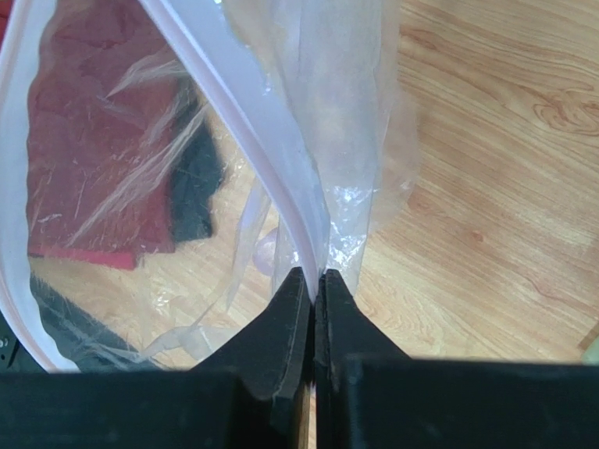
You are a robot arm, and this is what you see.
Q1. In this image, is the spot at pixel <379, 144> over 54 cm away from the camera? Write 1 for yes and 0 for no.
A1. 0

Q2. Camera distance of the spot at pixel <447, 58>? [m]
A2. 0.352 m

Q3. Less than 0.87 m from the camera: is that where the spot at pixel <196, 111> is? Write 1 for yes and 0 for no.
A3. 1

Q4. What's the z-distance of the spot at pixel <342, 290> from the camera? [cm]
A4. 12.3 cm

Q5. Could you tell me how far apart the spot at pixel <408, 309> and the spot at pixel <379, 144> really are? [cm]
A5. 13.1 cm

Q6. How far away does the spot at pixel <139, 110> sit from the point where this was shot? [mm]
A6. 400 mm

